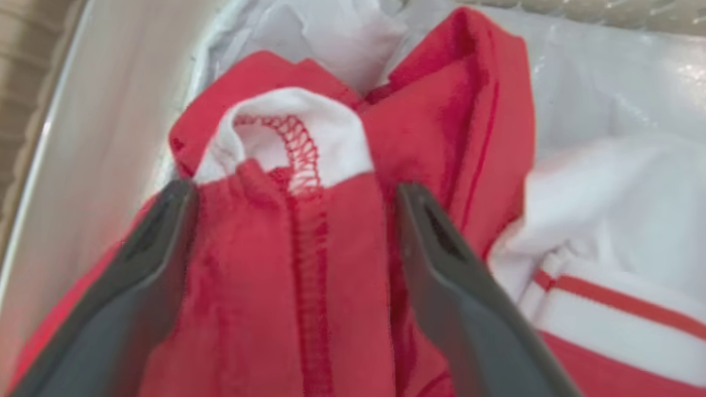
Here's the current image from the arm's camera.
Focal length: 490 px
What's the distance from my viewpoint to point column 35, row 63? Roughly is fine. Estimated at 103 millimetres.
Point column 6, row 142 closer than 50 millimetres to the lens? No.
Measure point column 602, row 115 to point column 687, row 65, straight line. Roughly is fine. 30 millimetres
